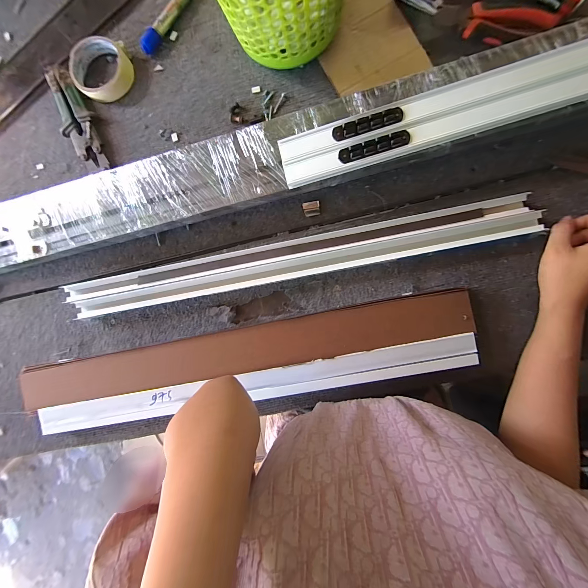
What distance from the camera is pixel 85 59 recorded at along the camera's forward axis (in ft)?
1.405

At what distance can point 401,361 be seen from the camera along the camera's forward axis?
36.8 centimetres

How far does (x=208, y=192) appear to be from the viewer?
0.361 metres

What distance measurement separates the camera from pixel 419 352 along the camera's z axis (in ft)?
1.203

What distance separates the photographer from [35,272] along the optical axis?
17.66 inches

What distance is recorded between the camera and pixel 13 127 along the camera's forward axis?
1.488 ft

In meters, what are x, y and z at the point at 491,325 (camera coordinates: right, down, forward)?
(0.273, 0.044, 0.373)

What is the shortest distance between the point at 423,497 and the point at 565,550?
0.248 ft

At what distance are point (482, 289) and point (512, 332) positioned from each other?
0.232ft

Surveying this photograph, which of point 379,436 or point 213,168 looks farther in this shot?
point 213,168

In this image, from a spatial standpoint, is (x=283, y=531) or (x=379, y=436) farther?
(x=379, y=436)

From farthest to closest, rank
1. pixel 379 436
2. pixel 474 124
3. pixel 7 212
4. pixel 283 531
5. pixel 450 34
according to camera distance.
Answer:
pixel 7 212
pixel 450 34
pixel 474 124
pixel 379 436
pixel 283 531

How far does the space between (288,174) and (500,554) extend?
36.9cm

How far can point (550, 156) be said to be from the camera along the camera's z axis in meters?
0.361

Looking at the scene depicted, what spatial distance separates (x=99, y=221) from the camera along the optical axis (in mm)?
391

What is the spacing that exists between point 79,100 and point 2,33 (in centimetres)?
22.6

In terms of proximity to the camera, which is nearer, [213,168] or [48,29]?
[213,168]

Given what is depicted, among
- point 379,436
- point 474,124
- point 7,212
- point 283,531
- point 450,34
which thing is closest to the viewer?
point 283,531

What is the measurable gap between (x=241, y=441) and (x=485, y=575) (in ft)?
0.541

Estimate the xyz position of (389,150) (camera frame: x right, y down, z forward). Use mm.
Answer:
(111, -167, 314)

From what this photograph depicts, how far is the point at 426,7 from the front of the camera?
0.377 m

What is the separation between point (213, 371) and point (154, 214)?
23.2cm

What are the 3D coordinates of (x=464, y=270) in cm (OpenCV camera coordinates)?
(23.5, -3.3, 37.1)
